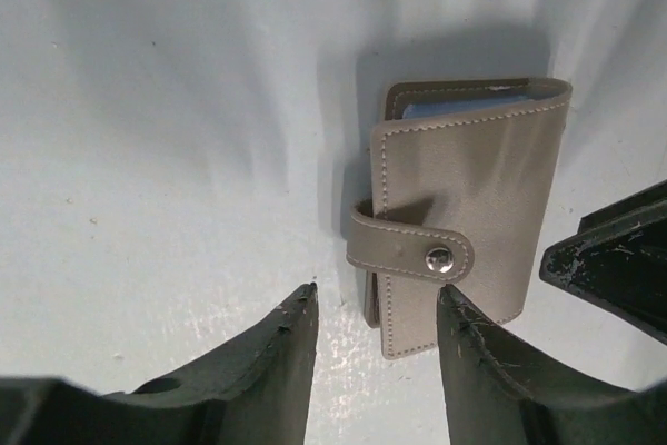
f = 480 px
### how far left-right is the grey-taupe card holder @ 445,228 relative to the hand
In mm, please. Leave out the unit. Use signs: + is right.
25

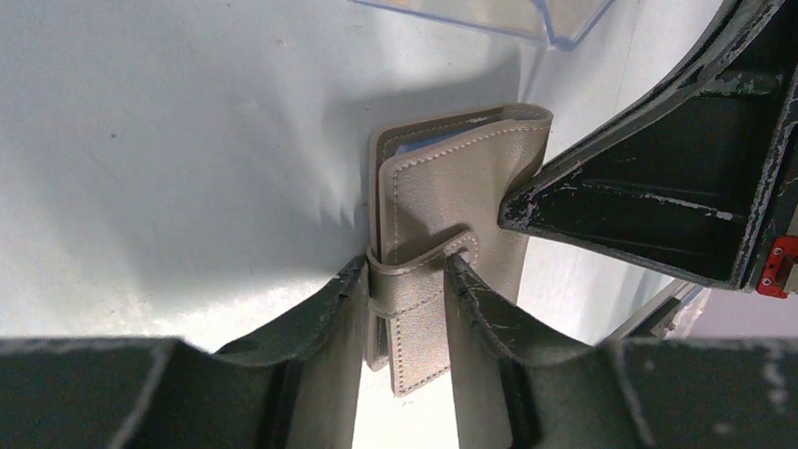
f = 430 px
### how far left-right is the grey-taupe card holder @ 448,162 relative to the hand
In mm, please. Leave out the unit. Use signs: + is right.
15

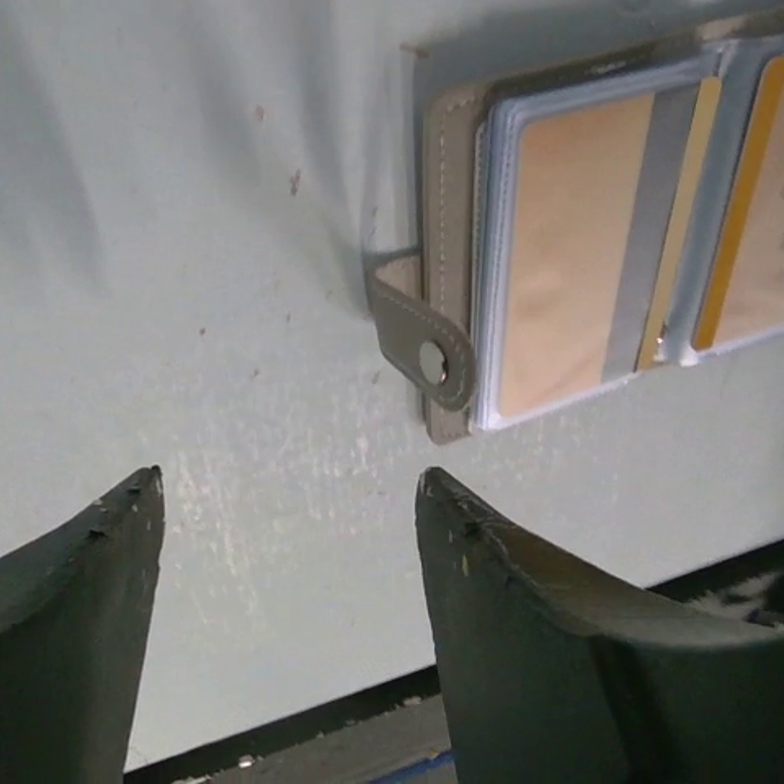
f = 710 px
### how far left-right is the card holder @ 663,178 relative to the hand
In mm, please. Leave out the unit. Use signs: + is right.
94

